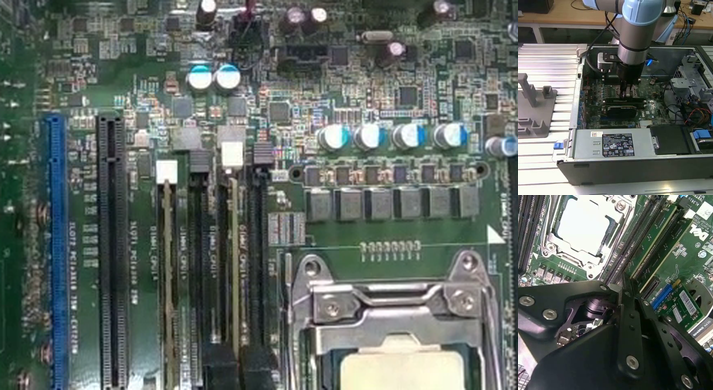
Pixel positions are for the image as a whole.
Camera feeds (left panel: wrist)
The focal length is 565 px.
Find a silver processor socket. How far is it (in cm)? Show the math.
Position in the image: (396, 375)
Opposite edges: (291, 355), (497, 350)
Size in the image = √((497 − 291)² + (355 − 350)²) = 206 px
True size ≈ 7.1 cm
Depth = focal length × true size / size in the image = 565 × 7.1 / 206 = 19.5 cm
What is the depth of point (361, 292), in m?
0.190
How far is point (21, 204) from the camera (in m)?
0.147
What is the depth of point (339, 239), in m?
0.195
